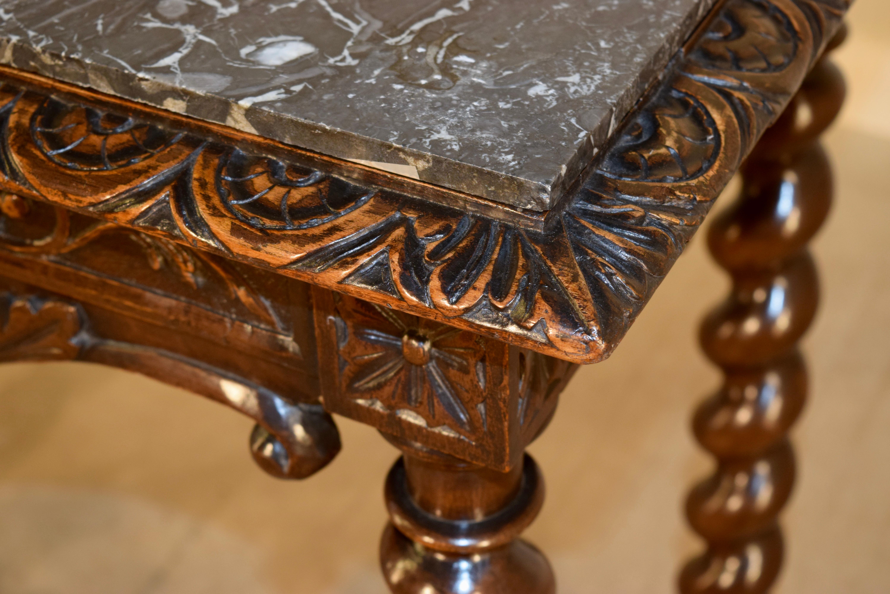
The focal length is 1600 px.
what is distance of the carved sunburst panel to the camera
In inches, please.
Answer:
about 22.7 in
